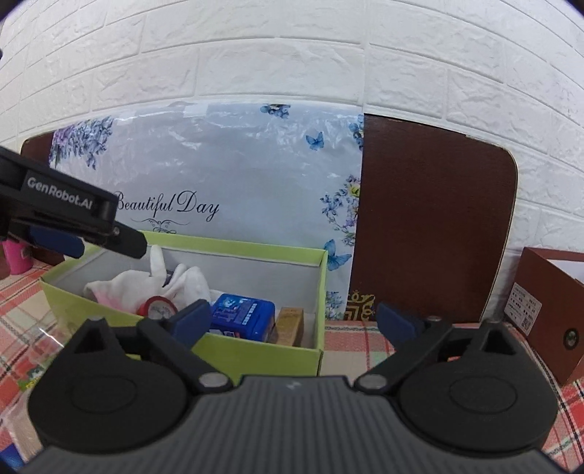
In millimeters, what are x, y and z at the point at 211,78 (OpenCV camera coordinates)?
(-97, -187, 270)

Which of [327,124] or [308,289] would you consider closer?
[327,124]

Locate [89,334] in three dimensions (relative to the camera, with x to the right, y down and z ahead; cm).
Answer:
(-6.7, 3.2, 6.6)

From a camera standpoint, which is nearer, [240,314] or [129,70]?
[240,314]

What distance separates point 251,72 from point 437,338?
306 mm

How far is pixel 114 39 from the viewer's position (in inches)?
9.91

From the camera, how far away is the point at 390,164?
26.3 centimetres

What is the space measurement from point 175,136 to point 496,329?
1.063 feet

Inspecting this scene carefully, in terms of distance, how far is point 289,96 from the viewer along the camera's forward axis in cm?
27.1

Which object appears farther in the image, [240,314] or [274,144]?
[274,144]

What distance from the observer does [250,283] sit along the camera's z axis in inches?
12.17

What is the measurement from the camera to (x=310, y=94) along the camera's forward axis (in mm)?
268

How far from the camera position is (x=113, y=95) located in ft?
0.926

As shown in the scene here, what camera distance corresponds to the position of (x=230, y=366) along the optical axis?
0.529 feet

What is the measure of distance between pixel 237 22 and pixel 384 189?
0.865ft

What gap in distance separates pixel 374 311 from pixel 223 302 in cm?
18.4

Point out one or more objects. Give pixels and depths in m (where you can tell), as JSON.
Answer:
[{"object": "tape roll", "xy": [157, 308], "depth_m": 0.238}, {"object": "gloves", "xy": [185, 282], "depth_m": 0.267}, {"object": "dark brown headboard", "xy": [430, 233], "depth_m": 0.279}, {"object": "small tan carton", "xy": [290, 325]}, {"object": "brown box", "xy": [547, 314]}, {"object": "blue packet", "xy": [242, 315], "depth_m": 0.228}]

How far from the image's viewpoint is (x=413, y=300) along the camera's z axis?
0.307m
